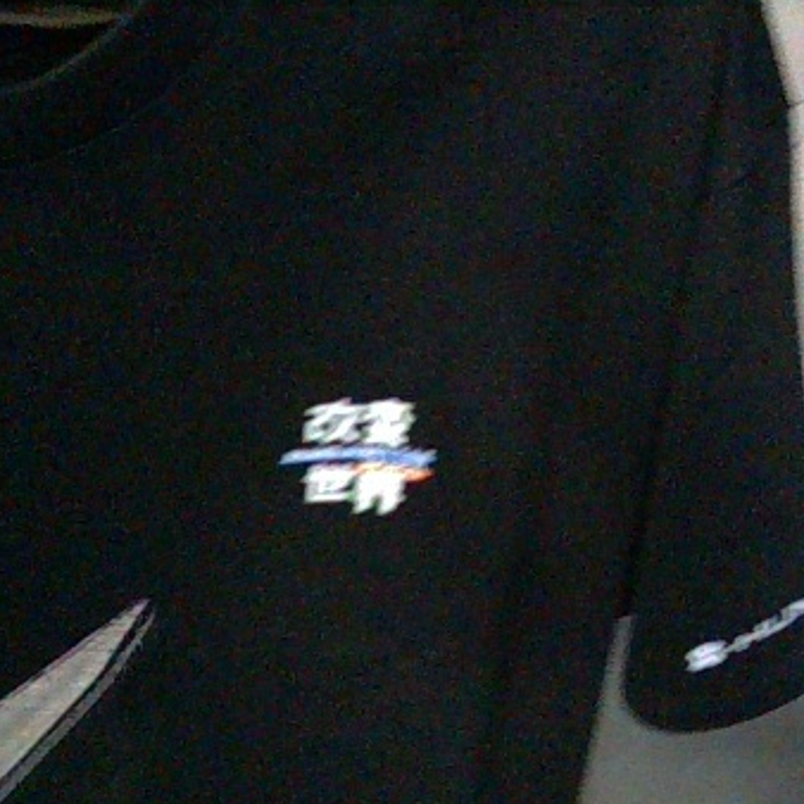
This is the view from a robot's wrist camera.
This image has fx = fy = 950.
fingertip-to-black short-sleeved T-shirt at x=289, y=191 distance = 18 cm.
